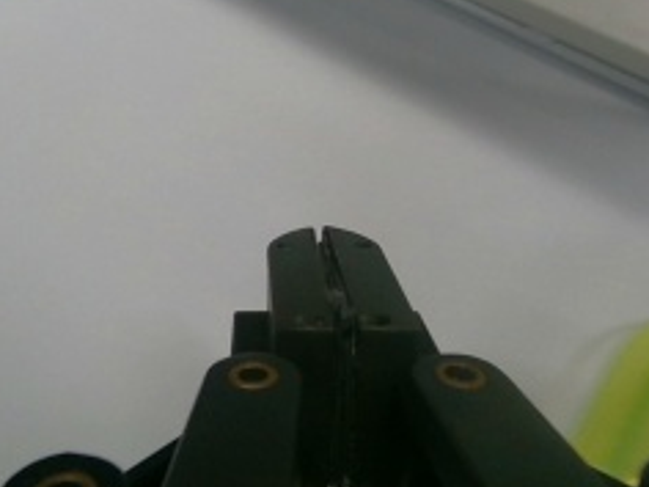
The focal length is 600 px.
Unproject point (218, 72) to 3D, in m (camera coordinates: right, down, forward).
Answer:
(-0.039, -0.063, 0.217)

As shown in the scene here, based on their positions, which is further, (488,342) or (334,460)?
(488,342)

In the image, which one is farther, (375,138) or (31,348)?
(375,138)

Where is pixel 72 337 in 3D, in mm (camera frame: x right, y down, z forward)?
(-75, 28, 172)

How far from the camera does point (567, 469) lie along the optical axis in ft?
0.189

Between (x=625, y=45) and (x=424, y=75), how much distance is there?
61mm

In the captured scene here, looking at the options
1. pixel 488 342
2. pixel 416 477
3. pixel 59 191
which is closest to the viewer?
pixel 416 477

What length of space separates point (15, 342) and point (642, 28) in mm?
217

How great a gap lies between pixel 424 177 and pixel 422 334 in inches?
4.68

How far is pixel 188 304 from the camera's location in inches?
6.93

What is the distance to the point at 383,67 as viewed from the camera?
8.44 inches

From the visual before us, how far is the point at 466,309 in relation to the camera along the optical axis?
0.567 ft

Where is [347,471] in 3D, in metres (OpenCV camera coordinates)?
(0.003, 0.030, 0.079)

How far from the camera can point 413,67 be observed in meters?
0.214

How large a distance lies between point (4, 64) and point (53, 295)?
0.349 ft

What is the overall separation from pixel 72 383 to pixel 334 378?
11.6cm

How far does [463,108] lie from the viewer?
20.5 cm

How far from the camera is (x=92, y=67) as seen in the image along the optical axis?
0.724 feet

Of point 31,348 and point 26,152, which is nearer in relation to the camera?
point 31,348

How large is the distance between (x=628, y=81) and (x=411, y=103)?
2.70 inches

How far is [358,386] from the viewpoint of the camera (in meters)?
0.078

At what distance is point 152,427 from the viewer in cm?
16.0

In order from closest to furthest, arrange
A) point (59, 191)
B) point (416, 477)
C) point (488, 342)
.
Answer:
point (416, 477)
point (488, 342)
point (59, 191)
